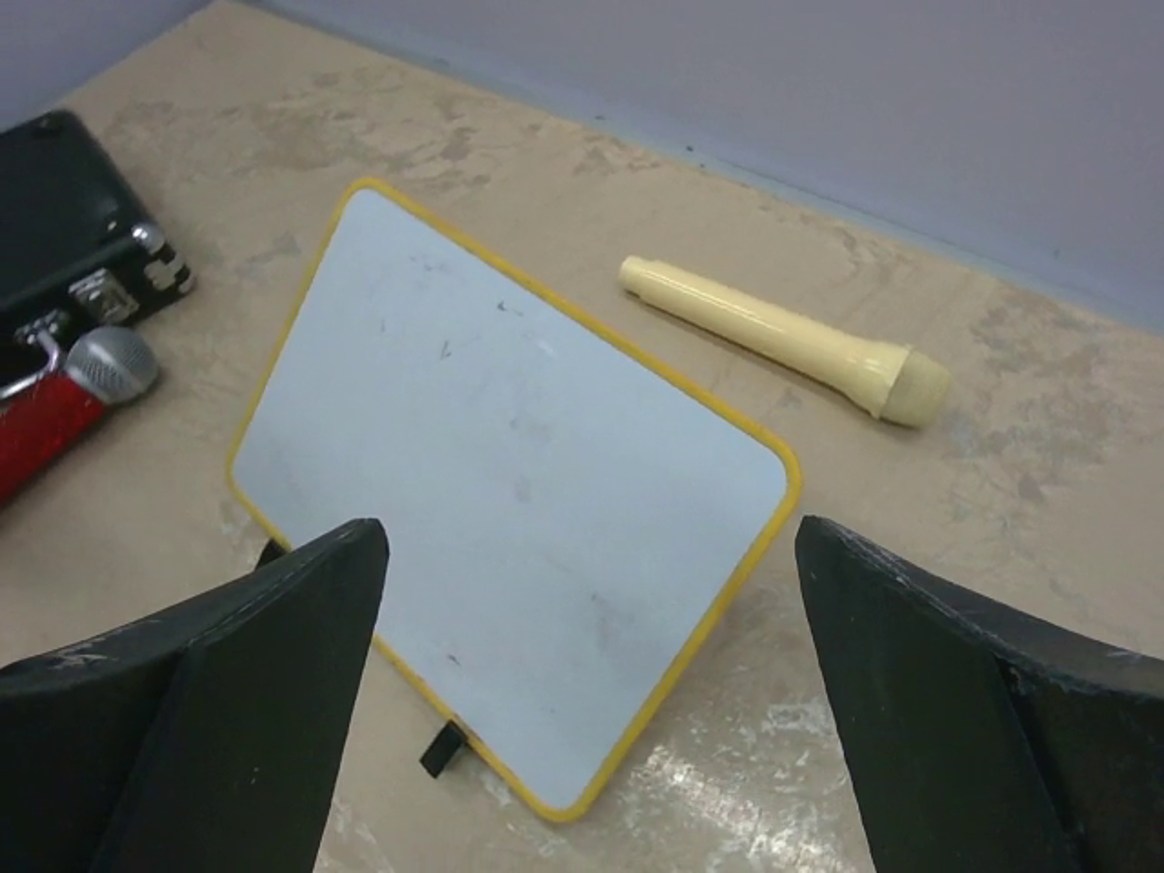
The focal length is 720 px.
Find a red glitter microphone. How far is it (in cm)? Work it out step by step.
Location: (111, 364)
Edges: (39, 380), (80, 433)
Size in pixels = √((80 − 39)² + (433 − 380)²) = 67 px
True size ≈ 4.2 cm
Depth = focal length × true size / size in pixels = 720 × 4.2 / 67 = 45.1 cm
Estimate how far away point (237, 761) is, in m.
0.087
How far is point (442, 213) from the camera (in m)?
0.589
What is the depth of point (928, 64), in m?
0.478
